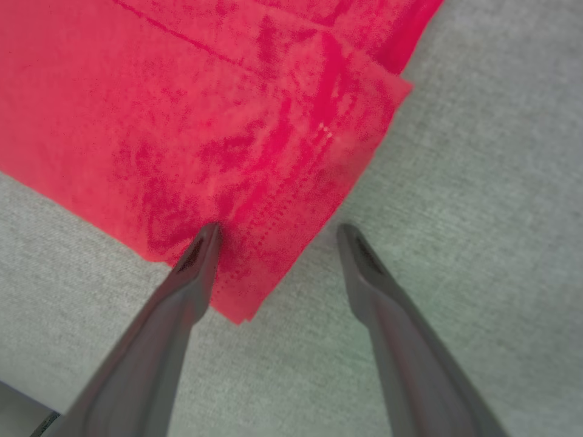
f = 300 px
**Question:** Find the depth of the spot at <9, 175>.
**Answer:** 0.099 meters

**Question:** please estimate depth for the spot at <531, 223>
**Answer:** 0.096 meters

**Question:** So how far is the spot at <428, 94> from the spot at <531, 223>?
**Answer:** 0.053 meters

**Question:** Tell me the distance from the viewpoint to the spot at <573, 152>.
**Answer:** 0.091 meters

